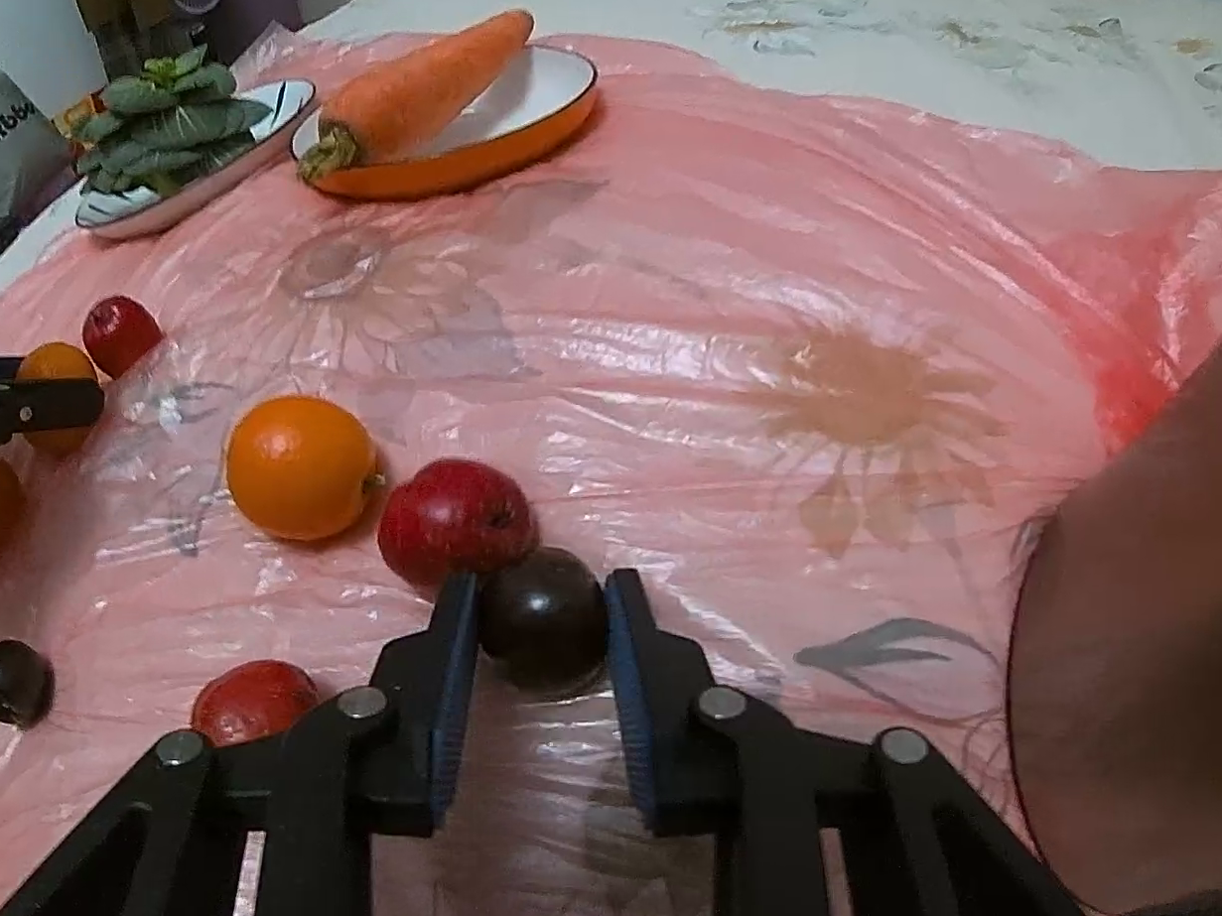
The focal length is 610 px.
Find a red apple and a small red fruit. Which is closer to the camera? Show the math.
Red apple: pixel (460, 516), depth ≈ 12.7 cm
Small red fruit: pixel (118, 332), depth ≈ 20.0 cm
Depths: 12.7 < 20.0
Answer: red apple
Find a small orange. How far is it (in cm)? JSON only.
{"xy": [58, 359], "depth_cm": 18.5}
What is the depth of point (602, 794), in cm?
10.4
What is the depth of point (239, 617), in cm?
14.0
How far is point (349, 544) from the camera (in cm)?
15.2
